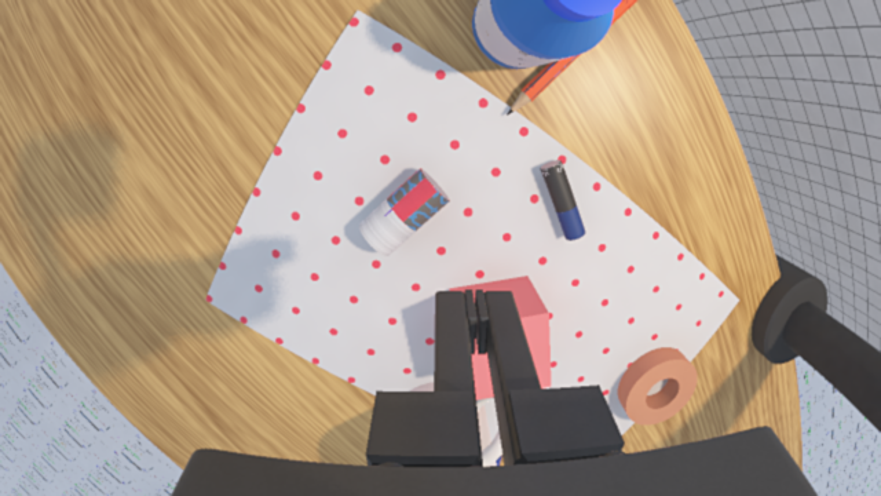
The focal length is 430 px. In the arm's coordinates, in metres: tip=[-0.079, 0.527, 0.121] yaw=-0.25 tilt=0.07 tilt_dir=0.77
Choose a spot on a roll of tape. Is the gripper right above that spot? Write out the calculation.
Roll of tape: pixel (649, 375)
Going straight down, the gripper lands at: (447, 201)
Error right in the image ≈ 0.157 m
Error up in the image ≈ -0.135 m
Image right, in the arm's axes = (cos(yaw), sin(yaw)) = (cos(-0.25), sin(-0.25)) = (0.969, -0.247)
Image up, in the arm's axes = (-sin(yaw), cos(yaw)) = (0.247, 0.969)
Move = error right * image right + error up * image up = 0.157 * (0.969, -0.247) + (-0.135) * (0.247, 0.969) = (0.119, -0.170) m
Target = tip + move = (-0.079, 0.527) + (0.119, -0.170) = (0.040, 0.357) m
Distance to move = sqrt(0.119^2 + (-0.170)^2) = 0.208 m
Lined up (within 0.02 m)? 0.208 >= 0.02, so no
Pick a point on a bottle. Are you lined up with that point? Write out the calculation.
Bottle: pixel (540, 29)
Going straight down, the gripper lands at: (447, 201)
Error right in the image ≈ 0.033 m
Error up in the image ≈ 0.087 m
Image right, in the arm's axes = (cos(yaw), sin(yaw)) = (cos(-0.25), sin(-0.25)) = (0.969, -0.247)
Image up, in the arm's axes = (-sin(yaw), cos(yaw)) = (0.247, 0.969)
Move = error right * image right + error up * image up = 0.033 * (0.969, -0.247) + 0.087 * (0.247, 0.969) = (0.053, 0.076) m
Target = tip + move = (-0.079, 0.527) + (0.053, 0.076) = (-0.026, 0.603) m
Distance to move = sqrt(0.053^2 + 0.076^2) = 0.093 m
Lined up (within 0.02 m)? 0.093 >= 0.02, so no
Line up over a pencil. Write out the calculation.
Pencil: pixel (556, 68)
Going straight down, the gripper lands at: (447, 201)
Error right in the image ≈ 0.065 m
Error up in the image ≈ 0.078 m
Image right, in the arm's axes = (cos(yaw), sin(yaw)) = (cos(-0.25), sin(-0.25)) = (0.969, -0.247)
Image up, in the arm's axes = (-sin(yaw), cos(yaw)) = (0.247, 0.969)
Move = error right * image right + error up * image up = 0.065 * (0.969, -0.247) + 0.078 * (0.247, 0.969) = (0.082, 0.060) m
Target = tip + move = (-0.079, 0.527) + (0.082, 0.060) = (0.003, 0.587) m
Distance to move = sqrt(0.082^2 + 0.060^2) = 0.102 m
Already lined up (within 0.02 m)? 0.102 >= 0.02, so no
